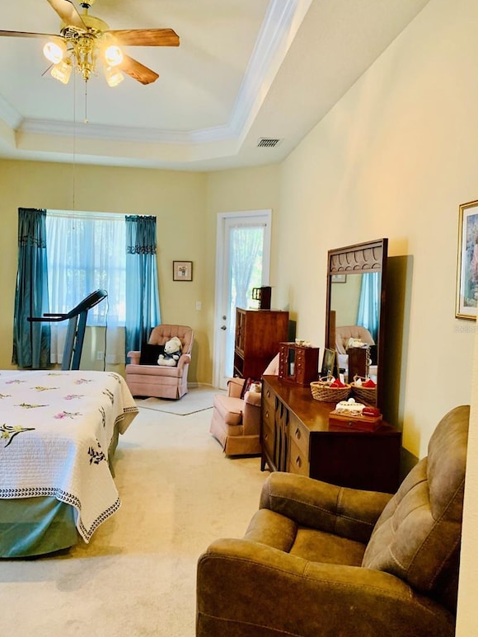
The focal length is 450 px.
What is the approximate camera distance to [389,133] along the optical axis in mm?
2620

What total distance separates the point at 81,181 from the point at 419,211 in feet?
15.6

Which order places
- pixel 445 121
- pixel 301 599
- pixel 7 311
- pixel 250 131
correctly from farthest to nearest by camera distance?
pixel 7 311 > pixel 250 131 > pixel 445 121 > pixel 301 599

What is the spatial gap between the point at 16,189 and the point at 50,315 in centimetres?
201

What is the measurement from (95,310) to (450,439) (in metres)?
5.34

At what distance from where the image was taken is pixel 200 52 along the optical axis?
3.37m

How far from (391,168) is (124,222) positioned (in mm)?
4213

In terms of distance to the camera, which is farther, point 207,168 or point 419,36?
point 207,168

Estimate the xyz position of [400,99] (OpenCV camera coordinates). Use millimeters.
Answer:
(890, -1211, 2508)

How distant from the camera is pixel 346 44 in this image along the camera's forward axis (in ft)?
8.70

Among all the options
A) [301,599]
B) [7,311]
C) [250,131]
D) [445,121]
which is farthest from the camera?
[7,311]

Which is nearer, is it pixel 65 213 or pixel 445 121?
pixel 445 121

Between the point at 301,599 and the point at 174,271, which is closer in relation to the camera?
the point at 301,599

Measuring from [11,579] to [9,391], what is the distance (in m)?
1.28

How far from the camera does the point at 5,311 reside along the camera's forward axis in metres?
5.75

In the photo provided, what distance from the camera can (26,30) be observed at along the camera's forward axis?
3.18m

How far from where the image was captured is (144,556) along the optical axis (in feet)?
7.54

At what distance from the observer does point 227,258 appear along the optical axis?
599 cm

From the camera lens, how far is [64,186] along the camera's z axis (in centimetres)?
576

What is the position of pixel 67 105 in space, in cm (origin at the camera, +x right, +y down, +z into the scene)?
(-175, -217, 458)

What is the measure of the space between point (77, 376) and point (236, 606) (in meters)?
2.59

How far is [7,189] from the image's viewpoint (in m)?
5.64

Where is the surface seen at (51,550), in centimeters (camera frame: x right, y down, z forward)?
(-95, 118, 222)
